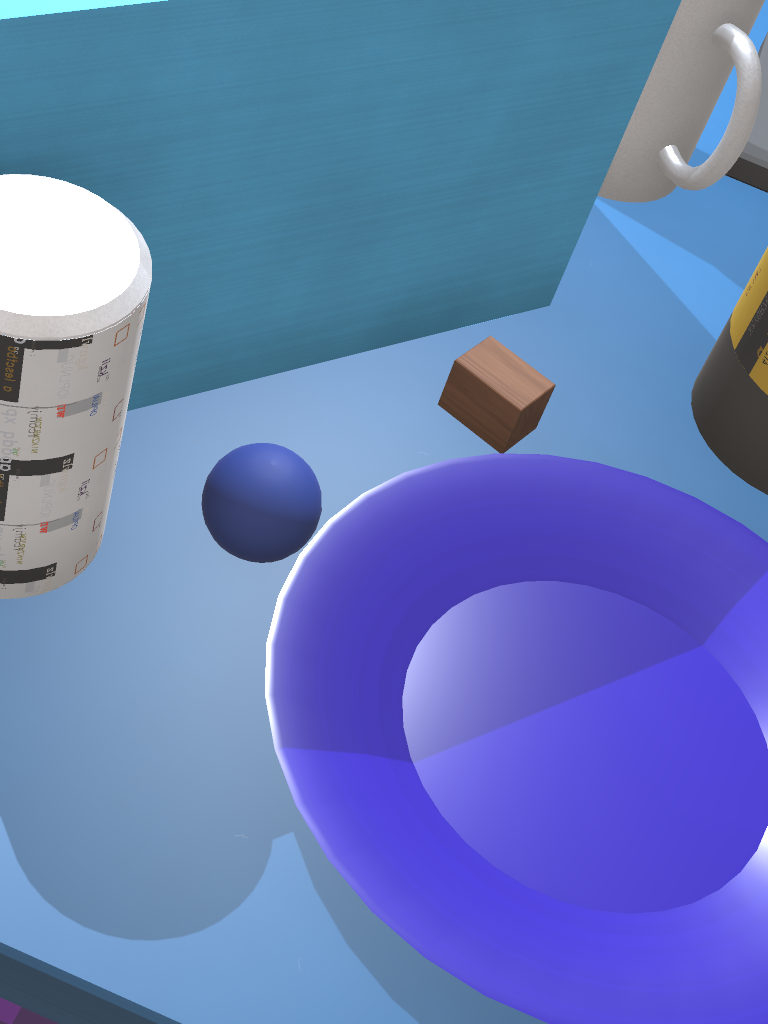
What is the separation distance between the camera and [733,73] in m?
0.843

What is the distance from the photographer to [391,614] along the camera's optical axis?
1.791 ft

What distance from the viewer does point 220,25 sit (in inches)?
18.70

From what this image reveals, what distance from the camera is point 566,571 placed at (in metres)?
0.582

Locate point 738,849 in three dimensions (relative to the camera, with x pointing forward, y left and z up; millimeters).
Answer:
(524, -112, -107)

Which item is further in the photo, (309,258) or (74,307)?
(309,258)

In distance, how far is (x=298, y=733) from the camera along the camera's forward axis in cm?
49.7

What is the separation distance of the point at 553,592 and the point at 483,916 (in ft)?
0.446

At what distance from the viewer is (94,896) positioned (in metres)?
0.465

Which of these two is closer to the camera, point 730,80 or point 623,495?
point 623,495

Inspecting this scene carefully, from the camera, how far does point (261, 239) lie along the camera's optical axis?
0.556 meters

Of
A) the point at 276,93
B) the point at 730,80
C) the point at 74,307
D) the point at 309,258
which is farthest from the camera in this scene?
the point at 730,80

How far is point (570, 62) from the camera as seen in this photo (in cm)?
57.2

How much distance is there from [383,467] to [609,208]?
20.9 cm

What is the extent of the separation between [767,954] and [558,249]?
0.291 metres

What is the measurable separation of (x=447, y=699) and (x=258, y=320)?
6.06 inches

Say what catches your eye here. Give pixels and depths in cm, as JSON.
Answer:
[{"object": "block", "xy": [496, 394], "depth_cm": 60.6}]

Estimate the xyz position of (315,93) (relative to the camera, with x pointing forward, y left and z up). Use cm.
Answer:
(51.7, 2.1, 13.1)
